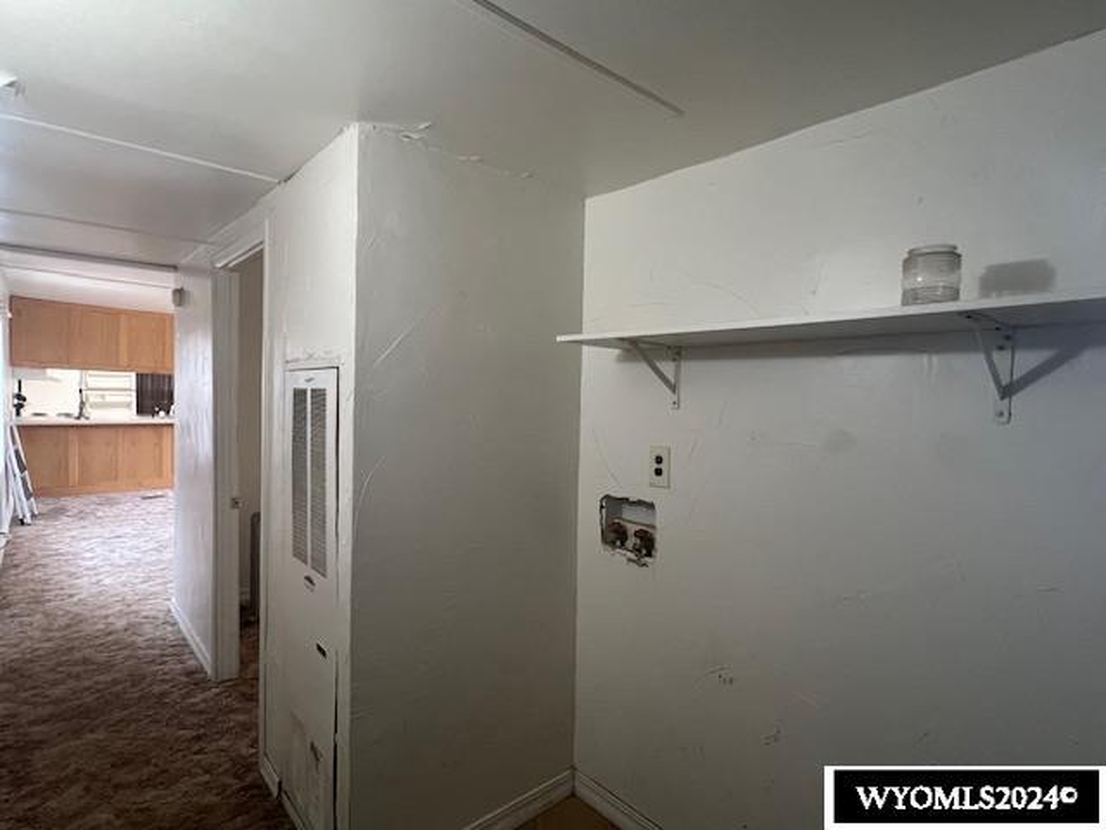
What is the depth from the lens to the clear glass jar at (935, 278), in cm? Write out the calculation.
Edge pixels: (931, 244), (931, 304)
Real span across the line of sight ~ 12.7 cm
Span in the image = 304 - 244 = 60 px
Focal length ~ 570 px
Depth = focal length * real span / span in the image = 570 * 12.7 / 60 = 120.7 cm
